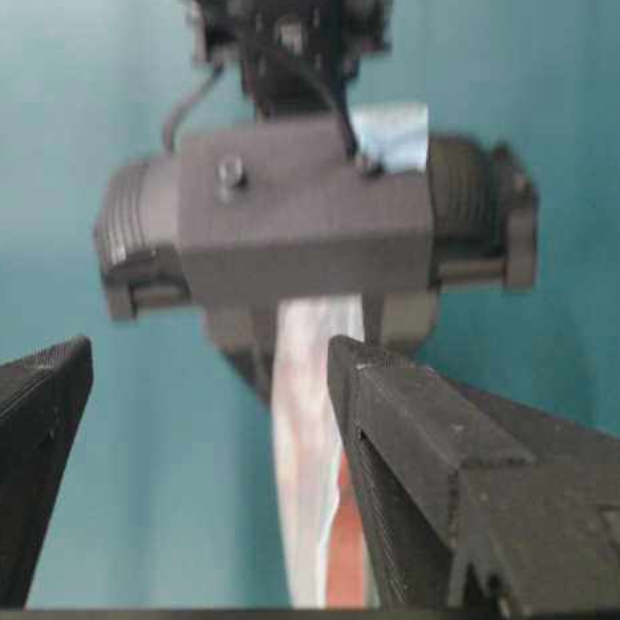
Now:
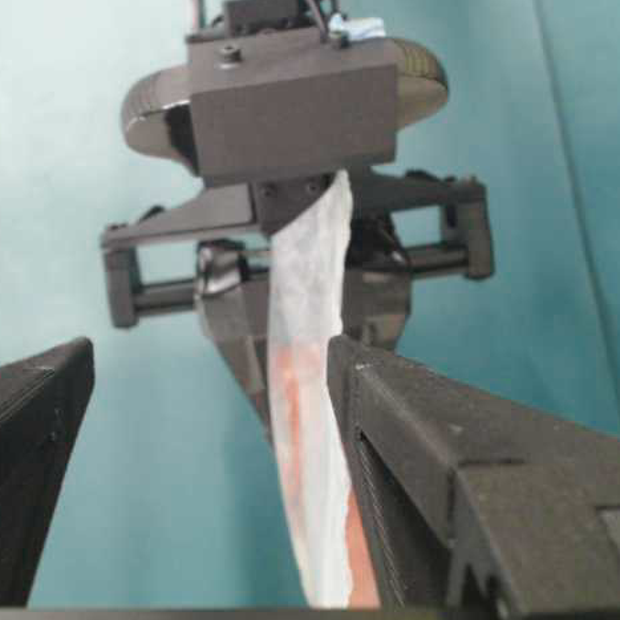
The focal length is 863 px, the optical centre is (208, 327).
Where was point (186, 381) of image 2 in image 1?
hidden
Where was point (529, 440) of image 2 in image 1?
on the gripper
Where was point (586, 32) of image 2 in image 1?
out of view
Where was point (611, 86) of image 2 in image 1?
out of view
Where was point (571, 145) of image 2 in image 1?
out of view
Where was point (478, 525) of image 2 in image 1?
on the gripper
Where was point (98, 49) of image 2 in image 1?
out of view
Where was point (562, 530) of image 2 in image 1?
on the gripper
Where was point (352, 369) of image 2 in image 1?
on the gripper
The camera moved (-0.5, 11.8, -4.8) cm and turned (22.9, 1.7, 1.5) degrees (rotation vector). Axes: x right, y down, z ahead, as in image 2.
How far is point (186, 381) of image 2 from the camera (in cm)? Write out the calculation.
Match in image 1: hidden, so can't triangulate
Estimated depth ≈ 45.0 cm
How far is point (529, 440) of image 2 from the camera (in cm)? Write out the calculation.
Match in image 1: it moves with the camera, so can't triangulate
Estimated depth ≈ 9.5 cm
